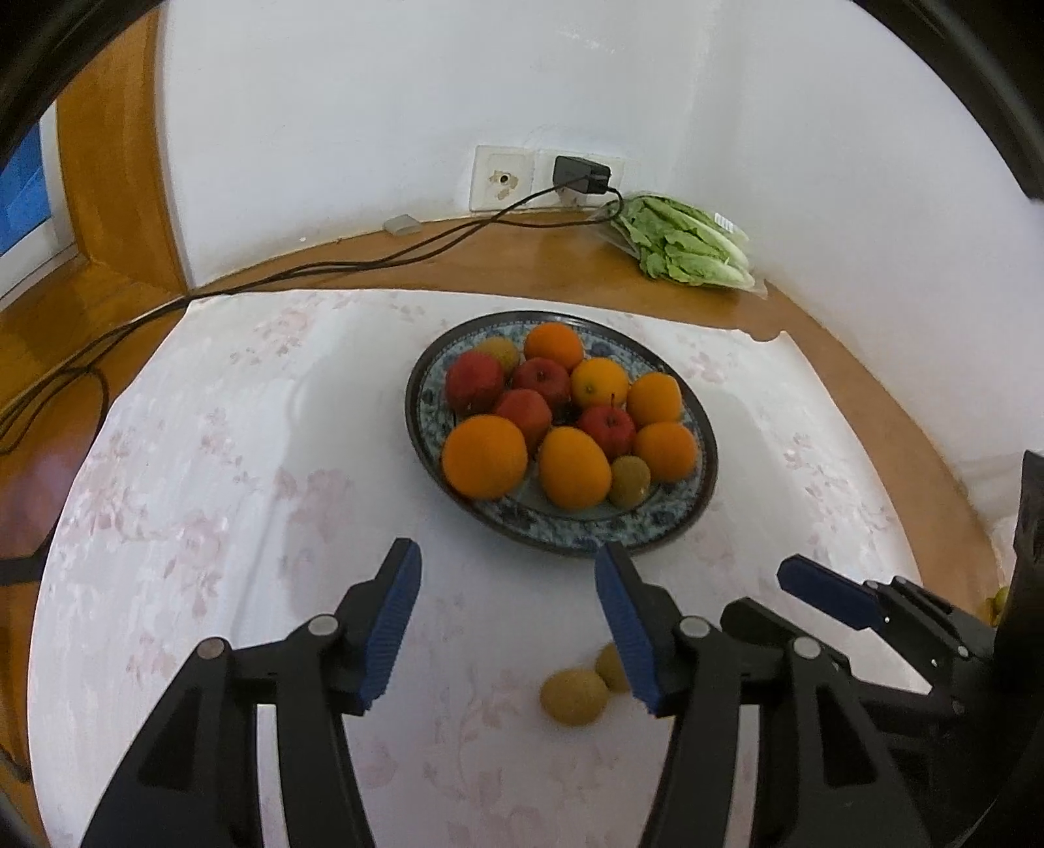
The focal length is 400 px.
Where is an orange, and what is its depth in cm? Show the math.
Pixel: (483, 451)
Edges: (441, 457), (528, 457)
Apparent size = 528 - 441 = 87 px
True size ≈ 3.5 cm
Distance from the camera = focal length · true size / apparent size = 400 · 3.5 / 87 = 16.1 cm
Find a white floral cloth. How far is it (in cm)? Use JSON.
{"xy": [255, 475], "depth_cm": 17.2}
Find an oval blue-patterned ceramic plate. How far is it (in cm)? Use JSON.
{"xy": [523, 513], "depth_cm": 17.6}
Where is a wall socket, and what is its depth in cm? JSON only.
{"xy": [506, 175], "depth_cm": 40.7}
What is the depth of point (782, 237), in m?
0.458
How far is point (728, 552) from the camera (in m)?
0.188
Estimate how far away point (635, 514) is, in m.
0.186
